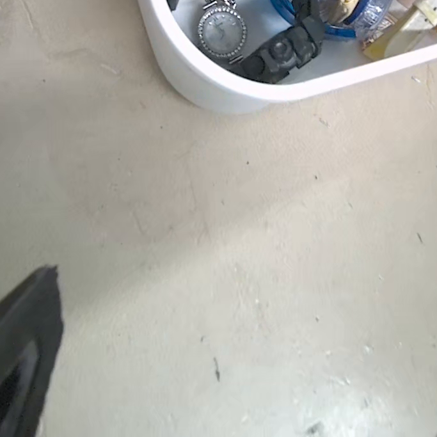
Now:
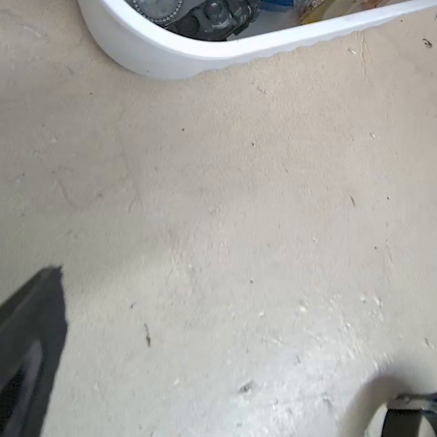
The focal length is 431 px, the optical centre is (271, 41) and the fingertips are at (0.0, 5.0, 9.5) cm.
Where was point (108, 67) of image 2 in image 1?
[177, 102]
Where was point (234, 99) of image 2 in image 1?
[297, 132]
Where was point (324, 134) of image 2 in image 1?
[388, 167]
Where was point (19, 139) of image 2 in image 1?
[98, 173]
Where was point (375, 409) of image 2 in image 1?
out of view
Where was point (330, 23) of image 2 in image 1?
[393, 60]
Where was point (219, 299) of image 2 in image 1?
[286, 336]
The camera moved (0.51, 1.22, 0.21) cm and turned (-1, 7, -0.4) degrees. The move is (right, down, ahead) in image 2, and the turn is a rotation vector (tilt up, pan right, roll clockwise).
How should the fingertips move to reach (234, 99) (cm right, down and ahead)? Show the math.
In image 1: (297, 132)
Lens distortion: small, but non-square pixels can throw off triangulation
Estimated depth: about 23.1 cm
Right of the camera: about -2.0 cm
Down from the camera: about 2.9 cm
From the fingertips = (right, down, depth) - fingertips = (-2.0, 2.9, 23.1) - (0.0, 5.0, 9.5) = (-2.0, -2.1, 13.6) cm
Between the fingers? no
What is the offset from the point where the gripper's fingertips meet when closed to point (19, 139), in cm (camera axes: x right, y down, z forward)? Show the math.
In image 1: (98, 173)
Lens distortion: small, but non-square pixels can throw off triangulation
Estimated depth: about 17.7 cm
Right of the camera: about -10.3 cm
Down from the camera: about 3.8 cm
From the fingertips = (right, down, depth) - fingertips = (-10.3, 3.8, 17.7) - (0.0, 5.0, 9.5) = (-10.3, -1.2, 8.2) cm
Between the fingers? no
